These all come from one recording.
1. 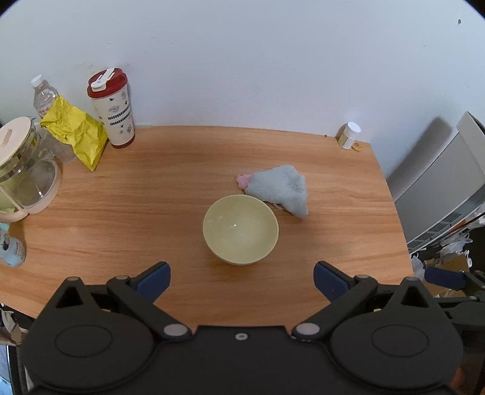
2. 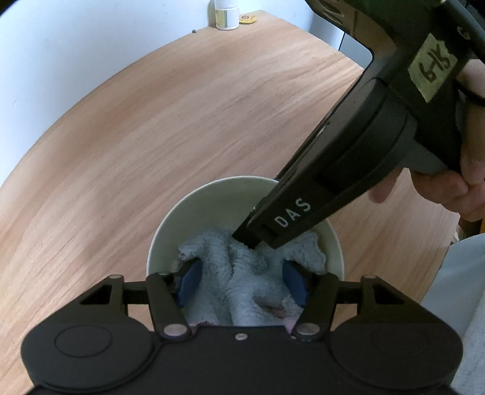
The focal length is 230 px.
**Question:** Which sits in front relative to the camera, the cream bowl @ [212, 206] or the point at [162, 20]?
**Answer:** cream bowl @ [212, 206]

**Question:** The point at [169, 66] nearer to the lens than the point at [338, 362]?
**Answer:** no

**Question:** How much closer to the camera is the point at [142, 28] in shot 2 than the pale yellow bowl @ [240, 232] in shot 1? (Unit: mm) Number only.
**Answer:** 162

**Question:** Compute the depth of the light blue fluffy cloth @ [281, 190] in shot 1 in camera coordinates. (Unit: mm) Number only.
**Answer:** 445

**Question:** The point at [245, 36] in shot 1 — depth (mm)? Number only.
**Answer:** 351

